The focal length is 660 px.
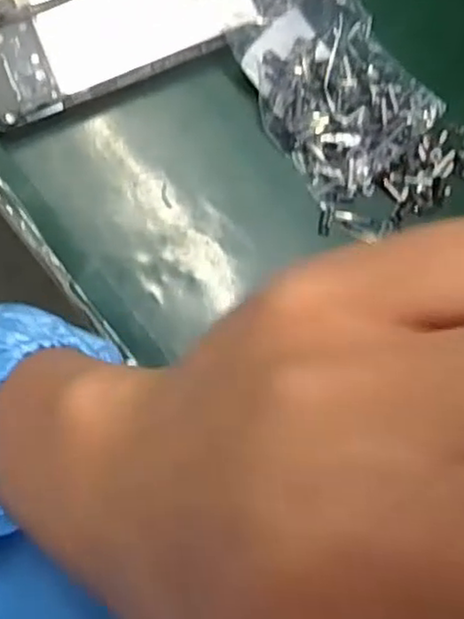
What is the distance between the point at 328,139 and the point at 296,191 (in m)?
0.038

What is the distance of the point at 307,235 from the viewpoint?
439 mm

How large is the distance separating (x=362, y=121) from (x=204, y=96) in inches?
4.00

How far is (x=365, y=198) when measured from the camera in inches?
17.00

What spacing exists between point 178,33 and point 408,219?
18.6 cm

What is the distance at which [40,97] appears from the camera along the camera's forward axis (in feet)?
1.236

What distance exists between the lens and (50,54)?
1.248 feet

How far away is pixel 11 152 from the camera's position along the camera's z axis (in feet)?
1.315

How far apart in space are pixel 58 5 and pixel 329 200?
0.686ft

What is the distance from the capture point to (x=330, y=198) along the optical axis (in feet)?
1.411

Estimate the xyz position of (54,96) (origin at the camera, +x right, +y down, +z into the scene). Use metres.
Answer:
(-0.106, -0.129, 0.379)

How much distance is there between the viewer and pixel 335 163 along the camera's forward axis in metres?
0.424

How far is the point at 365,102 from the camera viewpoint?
0.417 m

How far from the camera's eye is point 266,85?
0.408 m

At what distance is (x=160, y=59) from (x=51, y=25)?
70mm

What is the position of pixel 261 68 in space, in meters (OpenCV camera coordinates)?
(0.018, -0.149, 0.404)

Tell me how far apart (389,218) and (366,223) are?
0.57 inches

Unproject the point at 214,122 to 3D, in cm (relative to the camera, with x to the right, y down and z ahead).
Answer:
(-1.2, -12.5, 43.6)
